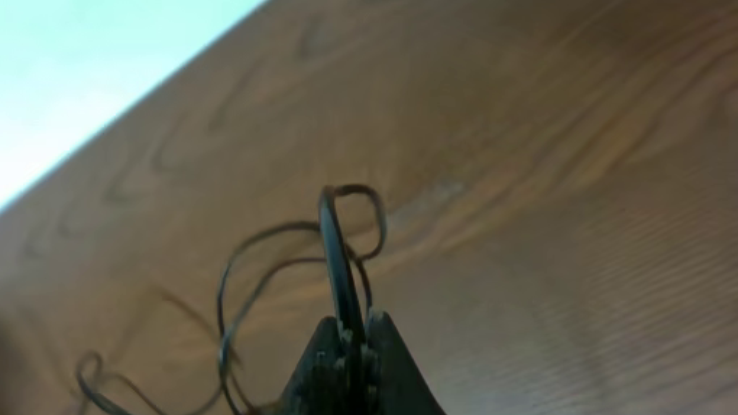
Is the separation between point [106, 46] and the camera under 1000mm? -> yes
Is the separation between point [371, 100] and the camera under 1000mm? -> yes
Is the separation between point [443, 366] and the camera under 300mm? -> no
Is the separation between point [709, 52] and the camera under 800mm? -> yes
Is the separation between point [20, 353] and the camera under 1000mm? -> yes
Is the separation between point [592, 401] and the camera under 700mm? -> yes
